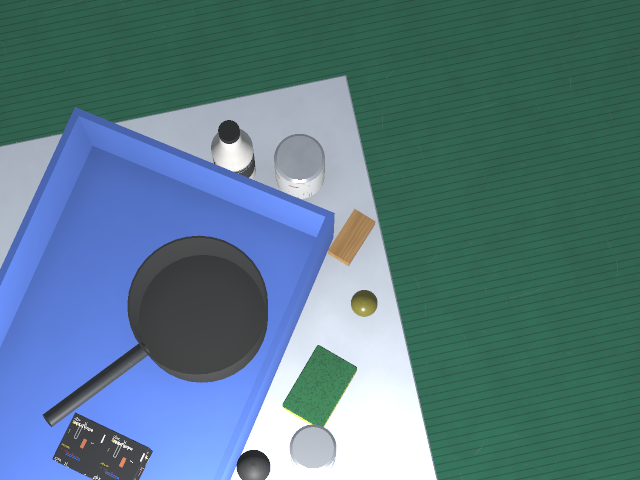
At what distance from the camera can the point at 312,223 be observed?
2626 millimetres

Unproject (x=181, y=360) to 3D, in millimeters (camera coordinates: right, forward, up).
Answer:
(-204, 2669, -177)

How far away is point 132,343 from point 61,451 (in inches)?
7.82

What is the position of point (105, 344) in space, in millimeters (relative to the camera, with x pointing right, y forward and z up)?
(-317, 2677, -154)

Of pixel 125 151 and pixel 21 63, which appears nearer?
pixel 125 151

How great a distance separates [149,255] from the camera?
2587 mm

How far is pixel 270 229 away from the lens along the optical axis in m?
2.713

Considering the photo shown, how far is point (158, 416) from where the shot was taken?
8.714 ft

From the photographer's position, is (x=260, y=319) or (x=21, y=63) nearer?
(x=260, y=319)

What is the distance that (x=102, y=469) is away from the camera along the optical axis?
101.48 inches

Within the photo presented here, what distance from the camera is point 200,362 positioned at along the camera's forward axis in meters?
2.668

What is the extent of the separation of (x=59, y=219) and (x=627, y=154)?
4.327 feet

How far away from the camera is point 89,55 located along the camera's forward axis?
141.99 inches

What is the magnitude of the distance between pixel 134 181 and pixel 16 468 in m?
0.460

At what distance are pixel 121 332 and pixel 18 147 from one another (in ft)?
1.070

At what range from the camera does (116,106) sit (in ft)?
11.763
